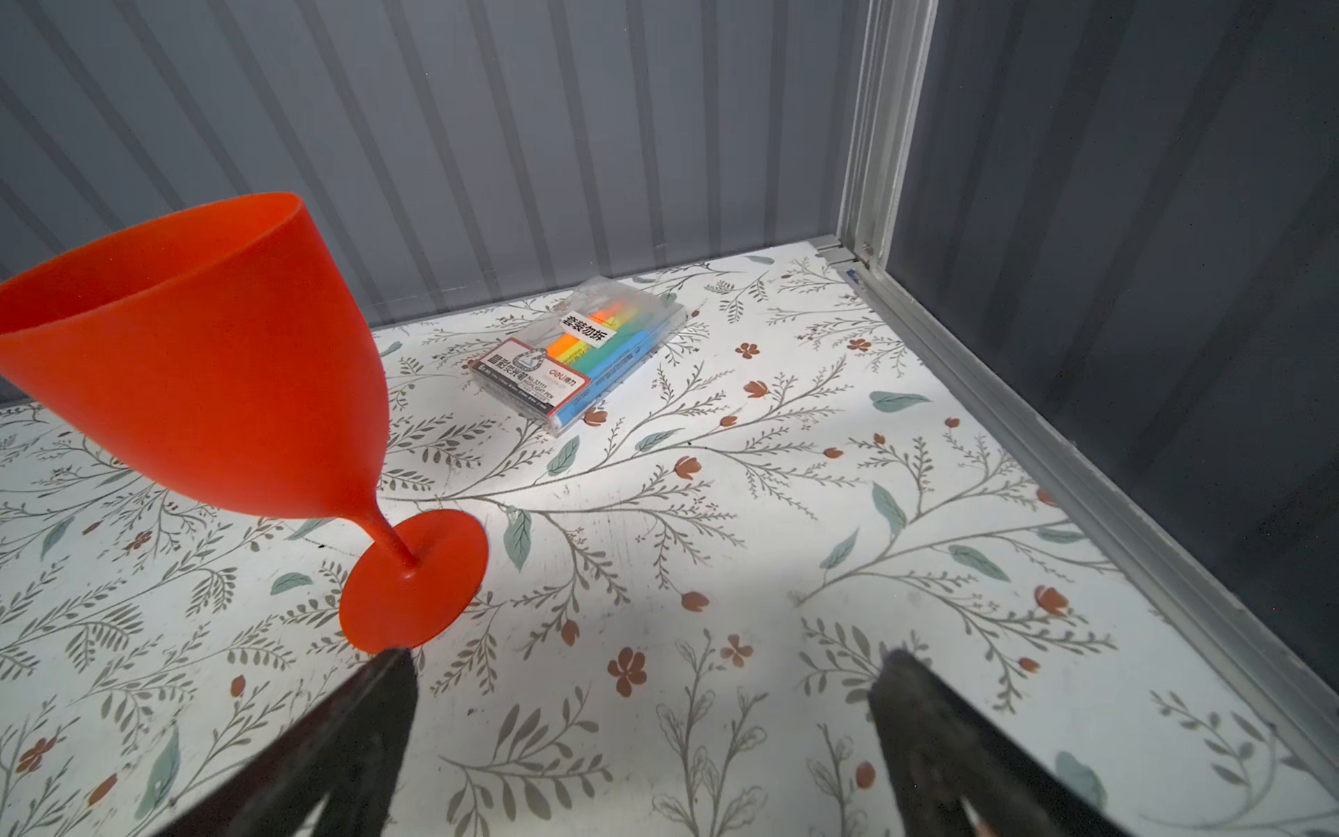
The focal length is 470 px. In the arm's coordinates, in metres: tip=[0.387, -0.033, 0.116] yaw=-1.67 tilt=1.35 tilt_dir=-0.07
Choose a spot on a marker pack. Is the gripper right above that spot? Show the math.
Marker pack: pixel (579, 358)
Going straight down, the gripper lands at: (675, 813)
Gap right in the image ≈ -0.053 m
Gap up in the image ≈ 0.235 m
Image right, in the arm's axes = (cos(yaw), sin(yaw)) = (cos(-1.67), sin(-1.67)) = (-0.099, -0.995)
Image up, in the arm's axes = (-sin(yaw), cos(yaw)) = (0.995, -0.099)
Move = gap right × image right + gap up × image up = -0.053 × (-0.099, -0.995) + 0.235 × (0.995, -0.099) = (0.239, 0.029) m
New position = tip + move = (0.387, -0.033) + (0.239, 0.029) = (0.626, -0.004) m
Length of the move = √(0.239² + 0.029²) = 0.241 m
Lined up (within 0.02 m)? 0.241 ≥ 0.02, so no
